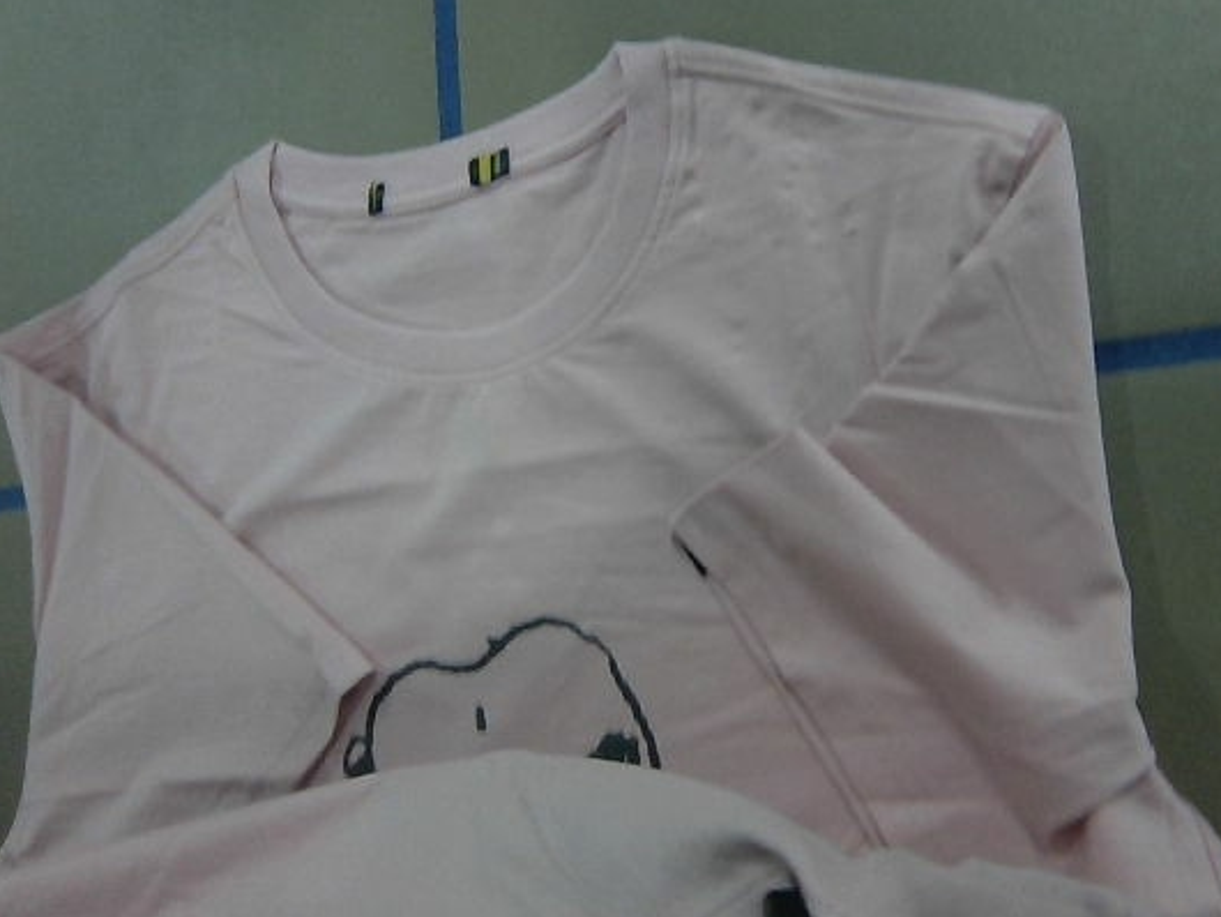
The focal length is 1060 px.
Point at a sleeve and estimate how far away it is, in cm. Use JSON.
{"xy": [918, 556], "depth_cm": 32.3}
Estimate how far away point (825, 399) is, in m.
0.338
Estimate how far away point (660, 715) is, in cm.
34.1
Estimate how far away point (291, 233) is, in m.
0.420
